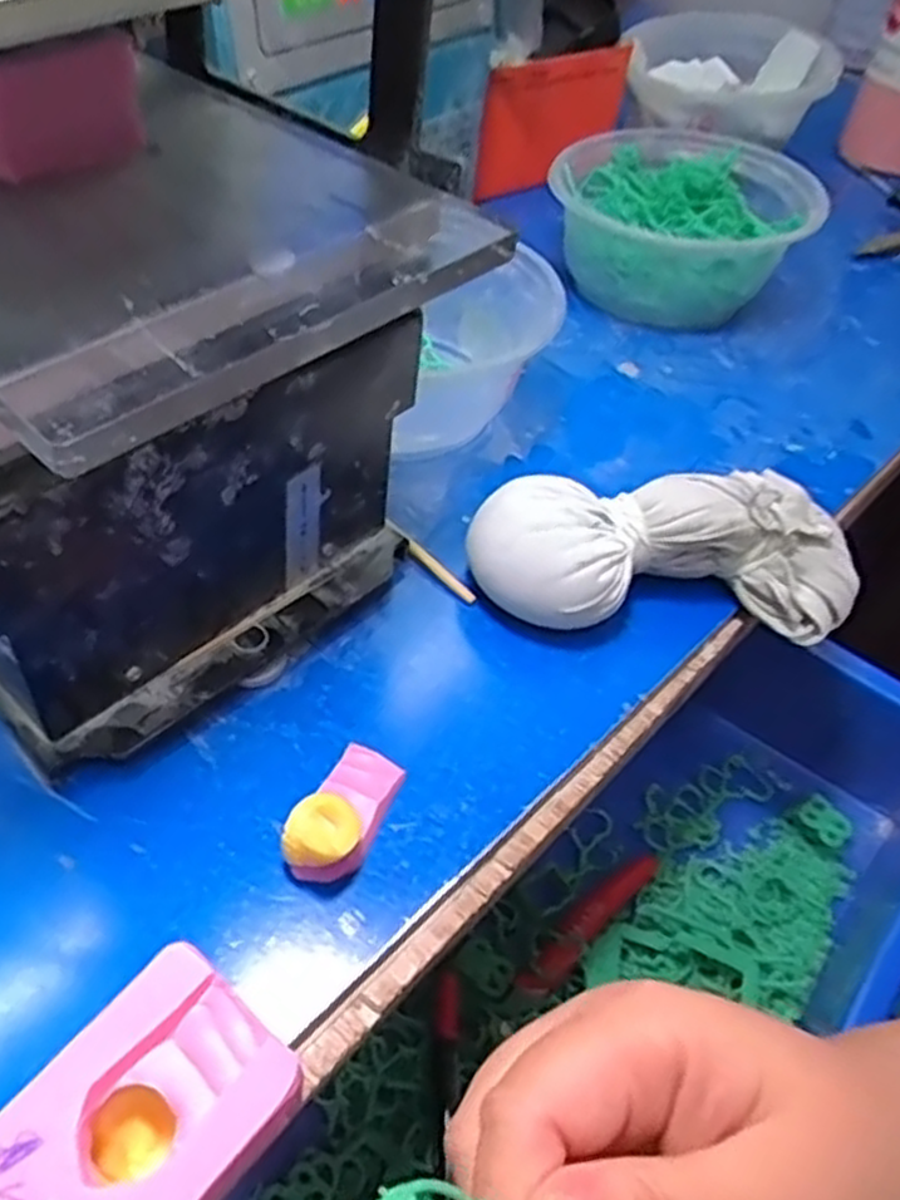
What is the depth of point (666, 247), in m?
0.45
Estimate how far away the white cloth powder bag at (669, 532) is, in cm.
33.4
